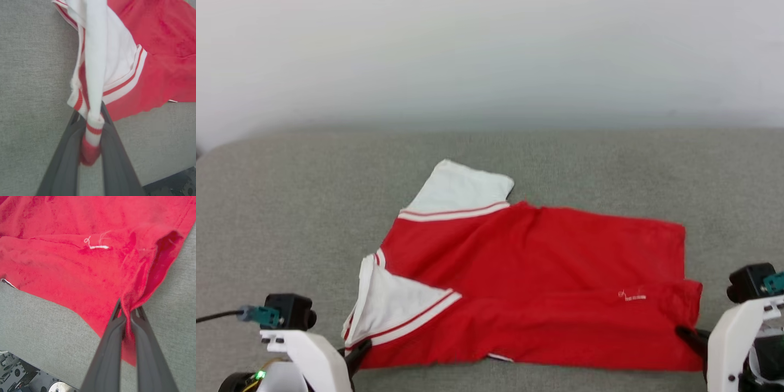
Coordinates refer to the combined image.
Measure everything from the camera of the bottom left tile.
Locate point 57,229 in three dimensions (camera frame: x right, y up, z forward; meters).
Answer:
(-0.060, 0.097, 0.215)

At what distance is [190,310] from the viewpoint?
4.91 inches

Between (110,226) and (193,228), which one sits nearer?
(193,228)

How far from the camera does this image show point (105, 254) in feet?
0.56

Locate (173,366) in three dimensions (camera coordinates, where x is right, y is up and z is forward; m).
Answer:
(0.079, -0.078, 0.129)

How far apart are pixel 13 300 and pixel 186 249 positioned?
0.26 meters

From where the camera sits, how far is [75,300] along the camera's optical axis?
19.0 cm

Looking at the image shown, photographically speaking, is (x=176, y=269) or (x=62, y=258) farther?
(x=62, y=258)

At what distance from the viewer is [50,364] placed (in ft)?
0.68

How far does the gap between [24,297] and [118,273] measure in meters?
0.16

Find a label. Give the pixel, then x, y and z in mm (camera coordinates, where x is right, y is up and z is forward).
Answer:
(8,283), at (-142, 18, 248)

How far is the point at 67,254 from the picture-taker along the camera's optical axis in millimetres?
189

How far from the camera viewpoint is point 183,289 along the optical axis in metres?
0.13

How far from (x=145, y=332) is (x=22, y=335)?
216 millimetres

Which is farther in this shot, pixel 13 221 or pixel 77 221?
pixel 13 221

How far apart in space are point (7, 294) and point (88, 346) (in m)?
0.17

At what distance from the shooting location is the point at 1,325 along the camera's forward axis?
0.830 ft

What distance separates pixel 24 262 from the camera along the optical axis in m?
0.22
